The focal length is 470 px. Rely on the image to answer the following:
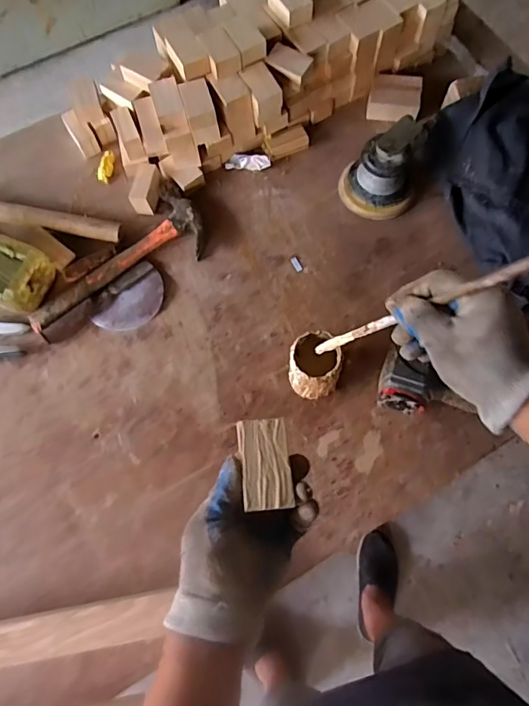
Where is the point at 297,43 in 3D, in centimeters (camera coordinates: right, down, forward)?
(4.9, -45.7, 70.1)

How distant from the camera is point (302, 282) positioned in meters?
0.701

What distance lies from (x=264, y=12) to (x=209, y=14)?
8.5 cm

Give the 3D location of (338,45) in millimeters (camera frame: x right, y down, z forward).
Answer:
(109, -456, 705)

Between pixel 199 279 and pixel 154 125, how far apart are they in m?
0.226

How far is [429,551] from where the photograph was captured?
1.276 metres

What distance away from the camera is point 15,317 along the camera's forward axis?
27.43 inches

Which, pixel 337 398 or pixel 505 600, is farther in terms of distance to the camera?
pixel 505 600

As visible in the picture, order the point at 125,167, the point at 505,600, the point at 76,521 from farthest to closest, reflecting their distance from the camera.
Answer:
1. the point at 505,600
2. the point at 125,167
3. the point at 76,521

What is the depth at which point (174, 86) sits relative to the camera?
0.677 meters

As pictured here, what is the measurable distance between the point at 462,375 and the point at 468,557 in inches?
44.28

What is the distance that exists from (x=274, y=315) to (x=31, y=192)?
43.3cm

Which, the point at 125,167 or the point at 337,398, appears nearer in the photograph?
the point at 337,398

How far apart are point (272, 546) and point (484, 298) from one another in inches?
10.99

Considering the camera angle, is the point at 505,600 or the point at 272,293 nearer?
the point at 272,293

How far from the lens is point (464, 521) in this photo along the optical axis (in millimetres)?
1354

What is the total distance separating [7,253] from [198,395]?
370 millimetres

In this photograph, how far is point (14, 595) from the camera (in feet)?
1.906

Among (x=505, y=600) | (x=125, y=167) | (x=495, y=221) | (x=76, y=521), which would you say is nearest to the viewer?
(x=76, y=521)

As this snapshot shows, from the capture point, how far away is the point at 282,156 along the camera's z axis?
2.513 ft

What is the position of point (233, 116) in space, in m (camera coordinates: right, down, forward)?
(-0.045, -0.348, 0.699)

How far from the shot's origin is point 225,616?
382 millimetres

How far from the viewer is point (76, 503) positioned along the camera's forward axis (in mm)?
615
